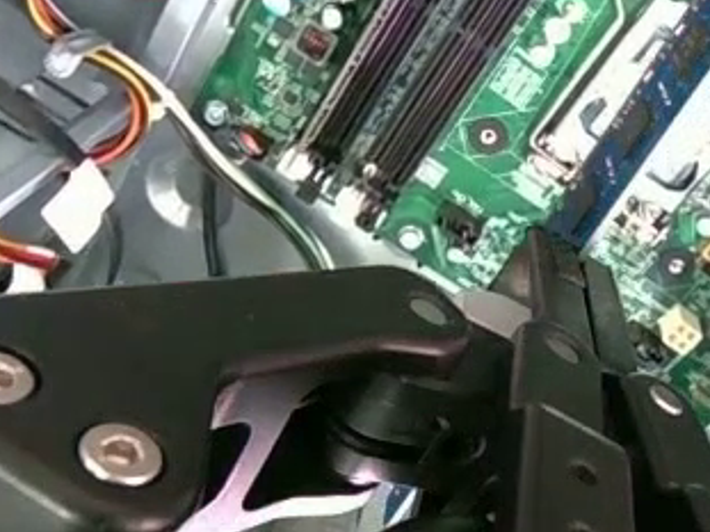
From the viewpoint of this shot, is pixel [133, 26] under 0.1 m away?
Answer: Nope.
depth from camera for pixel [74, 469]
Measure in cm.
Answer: Roughly 7.4 cm.
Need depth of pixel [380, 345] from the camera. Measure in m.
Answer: Roughly 0.107 m from the viewpoint.
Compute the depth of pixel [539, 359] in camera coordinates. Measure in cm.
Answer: Roughly 11.5 cm from the viewpoint.
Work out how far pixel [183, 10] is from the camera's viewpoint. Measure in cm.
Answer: I'd say 29.2 cm.
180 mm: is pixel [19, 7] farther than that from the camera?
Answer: Yep.
